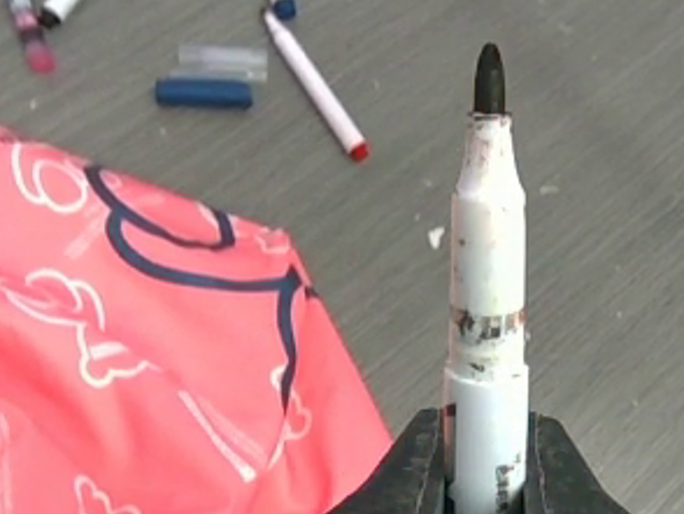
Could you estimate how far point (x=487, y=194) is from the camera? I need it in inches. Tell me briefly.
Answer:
Looks like 3.7 inches.
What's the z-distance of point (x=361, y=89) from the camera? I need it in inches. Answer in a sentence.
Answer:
I'd estimate 17.8 inches.
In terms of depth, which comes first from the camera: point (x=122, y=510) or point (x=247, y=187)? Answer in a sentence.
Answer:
The closer one is point (x=122, y=510).
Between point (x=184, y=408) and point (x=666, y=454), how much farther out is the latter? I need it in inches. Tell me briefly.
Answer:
2.7 inches behind.
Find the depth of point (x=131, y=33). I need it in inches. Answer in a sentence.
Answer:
It's about 17.5 inches away.
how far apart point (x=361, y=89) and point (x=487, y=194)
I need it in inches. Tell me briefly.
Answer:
Roughly 14.3 inches in a straight line.
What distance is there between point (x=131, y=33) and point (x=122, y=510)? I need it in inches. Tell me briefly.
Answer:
Around 8.8 inches, point to point.
